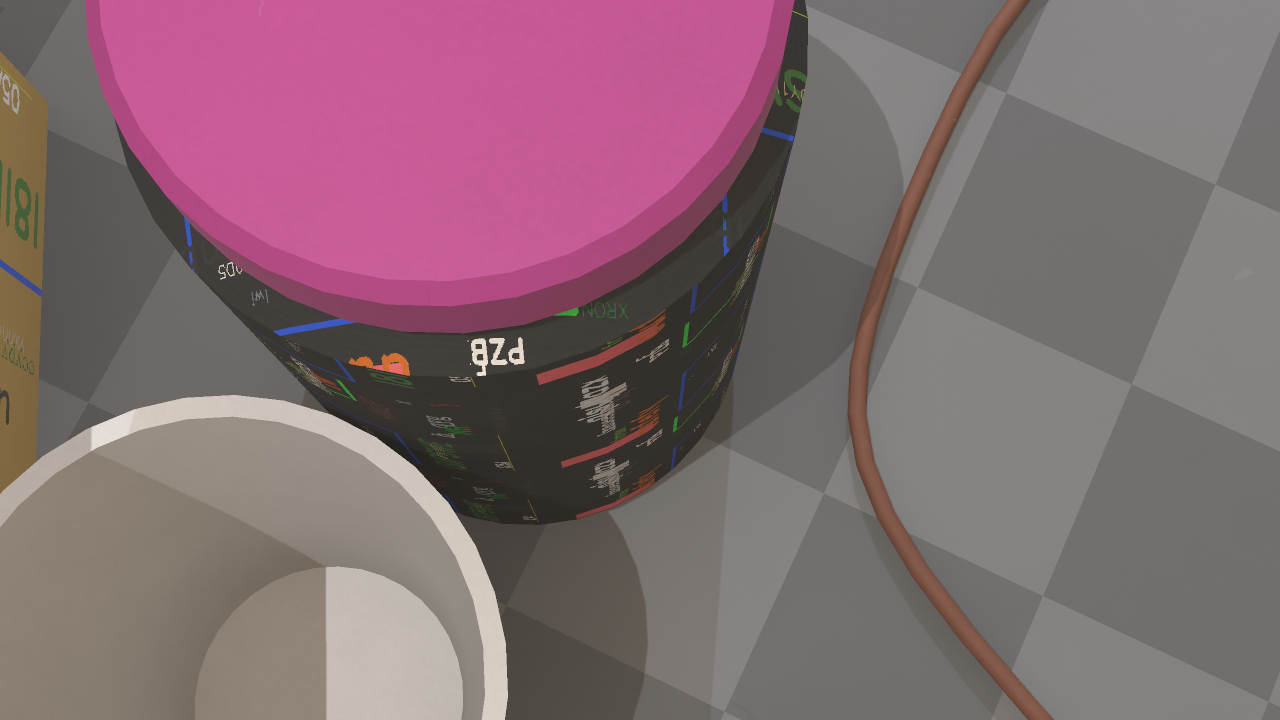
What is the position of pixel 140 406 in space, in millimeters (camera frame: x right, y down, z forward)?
(-95, 9, 312)

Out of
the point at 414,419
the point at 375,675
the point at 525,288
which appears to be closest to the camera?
the point at 525,288

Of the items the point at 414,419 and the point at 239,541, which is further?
the point at 239,541

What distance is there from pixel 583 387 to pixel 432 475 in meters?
0.067

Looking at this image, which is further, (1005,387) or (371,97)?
(1005,387)

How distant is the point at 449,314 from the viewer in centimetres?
16.3

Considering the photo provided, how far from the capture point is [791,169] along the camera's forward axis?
322 millimetres

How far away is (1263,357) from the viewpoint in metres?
0.314

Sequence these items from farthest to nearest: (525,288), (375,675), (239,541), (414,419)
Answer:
(375,675) → (239,541) → (414,419) → (525,288)

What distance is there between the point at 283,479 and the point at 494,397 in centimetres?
7.2

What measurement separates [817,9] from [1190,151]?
0.079 meters

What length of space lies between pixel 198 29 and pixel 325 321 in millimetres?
33

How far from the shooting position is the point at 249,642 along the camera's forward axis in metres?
0.298

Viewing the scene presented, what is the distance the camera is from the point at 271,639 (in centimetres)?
29.8

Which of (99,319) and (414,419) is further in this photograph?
(99,319)

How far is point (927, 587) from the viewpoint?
0.987 ft

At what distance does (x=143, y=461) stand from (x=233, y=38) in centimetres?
8.6

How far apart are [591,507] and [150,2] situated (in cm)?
14.7

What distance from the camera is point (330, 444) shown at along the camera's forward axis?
0.732 feet

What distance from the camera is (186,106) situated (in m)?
0.163

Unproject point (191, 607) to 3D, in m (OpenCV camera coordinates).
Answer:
(-0.078, 0.043, 0.283)

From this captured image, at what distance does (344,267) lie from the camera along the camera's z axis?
0.159 metres

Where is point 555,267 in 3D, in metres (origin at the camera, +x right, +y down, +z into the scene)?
(-0.008, -0.009, 0.160)
